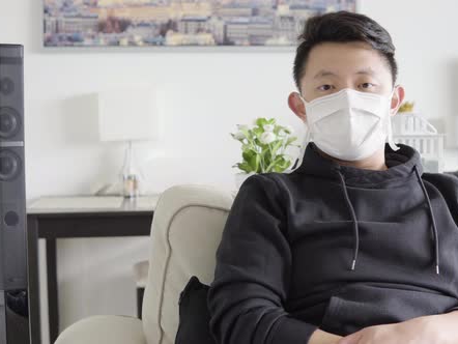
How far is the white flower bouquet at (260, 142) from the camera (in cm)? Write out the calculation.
Opposite edges: (232, 137), (297, 137)
Actual size ≈ 20.6 cm
Size in the image = 297 − 232 = 65 px
Focal length ≈ 660 px
Distance from the camera = focal length × actual size ÷ size in the image = 660 × 20.6 ÷ 65 = 209.2 cm
